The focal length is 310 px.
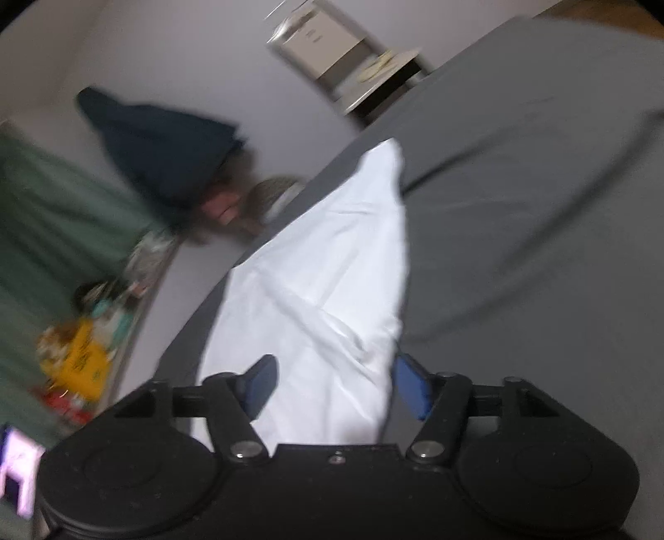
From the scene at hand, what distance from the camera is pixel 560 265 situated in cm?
17.1

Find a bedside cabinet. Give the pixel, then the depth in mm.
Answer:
[352, 50], 1168 mm

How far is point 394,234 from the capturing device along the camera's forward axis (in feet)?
0.990

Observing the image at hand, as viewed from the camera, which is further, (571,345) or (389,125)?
(389,125)

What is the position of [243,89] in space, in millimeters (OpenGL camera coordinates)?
(-494, 1037, -1306)

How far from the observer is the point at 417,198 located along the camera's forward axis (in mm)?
327

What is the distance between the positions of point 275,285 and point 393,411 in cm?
27.9

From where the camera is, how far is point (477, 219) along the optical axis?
24.7 centimetres

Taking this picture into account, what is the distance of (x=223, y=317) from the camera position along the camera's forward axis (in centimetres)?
55.6

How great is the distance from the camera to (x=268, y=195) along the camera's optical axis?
66.86 inches

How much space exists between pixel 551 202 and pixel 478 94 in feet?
0.824

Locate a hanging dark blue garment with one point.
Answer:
(165,154)

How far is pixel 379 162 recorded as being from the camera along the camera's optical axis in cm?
39.1

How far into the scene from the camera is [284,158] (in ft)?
5.234

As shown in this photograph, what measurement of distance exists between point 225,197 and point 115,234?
2.005 feet

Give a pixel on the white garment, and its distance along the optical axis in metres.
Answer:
(323, 269), 0.358 metres

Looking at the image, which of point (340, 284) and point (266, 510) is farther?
point (340, 284)

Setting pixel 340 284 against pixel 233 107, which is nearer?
pixel 340 284

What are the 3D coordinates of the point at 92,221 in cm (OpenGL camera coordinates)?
(-122.8, 33.3, -114.4)

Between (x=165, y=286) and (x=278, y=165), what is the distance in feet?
2.997

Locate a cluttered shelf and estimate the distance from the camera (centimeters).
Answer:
[84, 365], 98.2 centimeters
